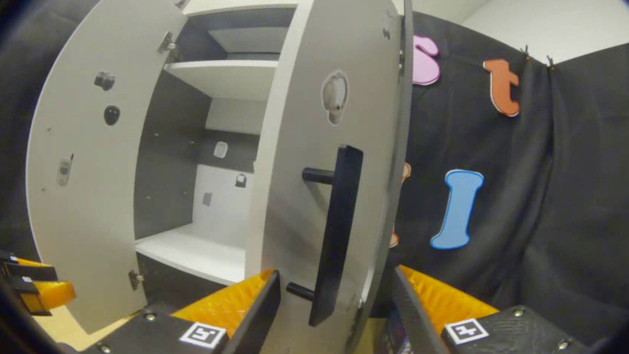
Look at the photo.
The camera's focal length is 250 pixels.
point (436, 169) depth estimate (inches) = 28.5
point (420, 160) depth value (inches) = 28.8
point (449, 258) distance to camera (inches) = 29.2
depth of point (151, 198) (inches) = 18.8
point (502, 33) z-depth (inches) = 33.9
camera depth of point (148, 71) (inches) = 14.3
estimated depth of point (182, 319) (inches) = 2.9
true distance point (449, 258) to point (420, 160) (inches) = 17.1
